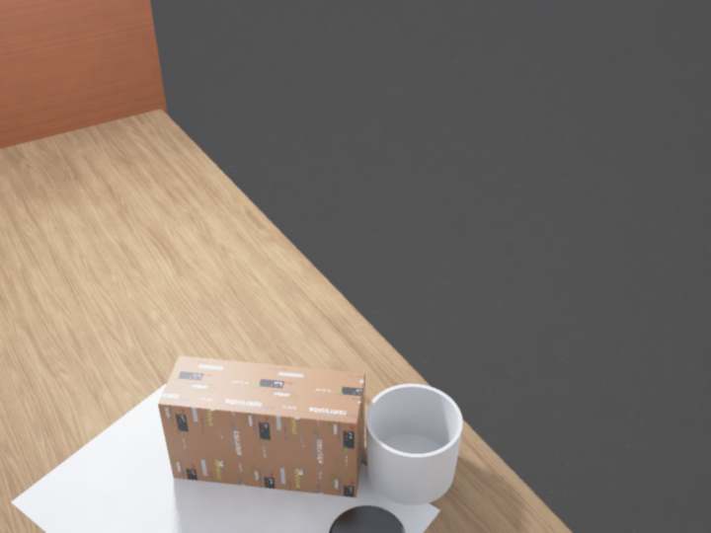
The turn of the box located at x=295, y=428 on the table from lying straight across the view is 7 degrees.
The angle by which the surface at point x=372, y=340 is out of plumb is 90 degrees.
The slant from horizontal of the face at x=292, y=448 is 90 degrees.
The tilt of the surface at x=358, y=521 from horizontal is 0 degrees.
